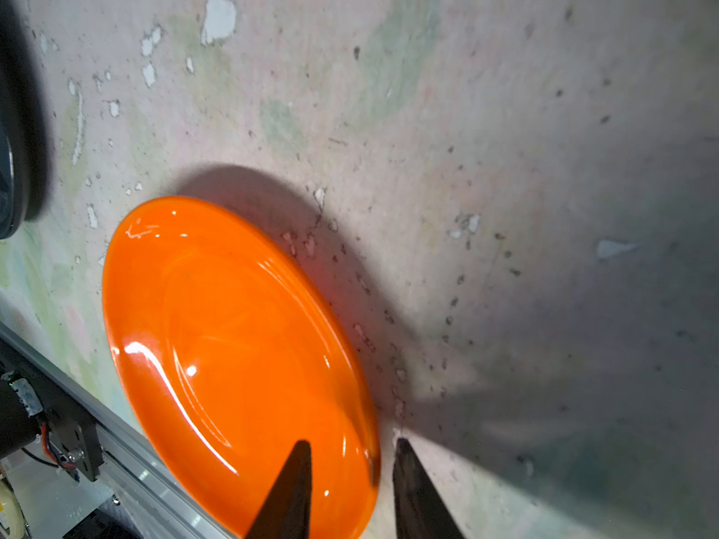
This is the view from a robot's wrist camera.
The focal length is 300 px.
<question>Going by depth from the camera, is pixel (548, 218) the nearer one relative to pixel (103, 148)? Answer yes or no.</question>
<answer>yes</answer>
<question>Please tell me the depth of pixel (482, 302) as seen from the camera.</question>
<answer>85 millimeters</answer>
<question>Work out how far pixel (532, 313) is from the camera's viewpoint.</question>
<answer>80 millimeters</answer>
<question>I'd like the distance from the camera to pixel (385, 381).</question>
<answer>104 millimeters</answer>
<question>Depth reading at pixel (363, 306)?</question>
<answer>102 millimeters</answer>
<question>How far is pixel (482, 302) to pixel (369, 363)?</question>
<answer>43 millimeters</answer>
<question>i need the depth for pixel (369, 363)</question>
<answer>106 millimeters</answer>
<question>If you measured straight from pixel (532, 313) to pixel (385, 381) with a ruler, what would you get?</question>
<answer>50 millimeters</answer>
